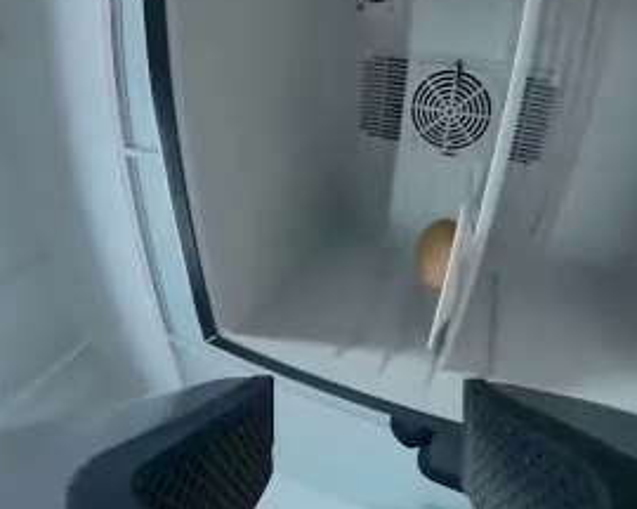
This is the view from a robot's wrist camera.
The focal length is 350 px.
From the viewpoint of this photo, the point at (513, 361) is 0.29 meters away.
The range from the camera to the egg at pixel (440, 253) is 0.27 meters.
Between the point at (319, 41) and the point at (173, 324), the one that lies farther from the camera is the point at (173, 324).
The direct distance between the egg at pixel (440, 253) and the point at (291, 477) works out to 2.69 meters.
In this image, the depth of the point at (458, 38) is roughly 0.28 meters.
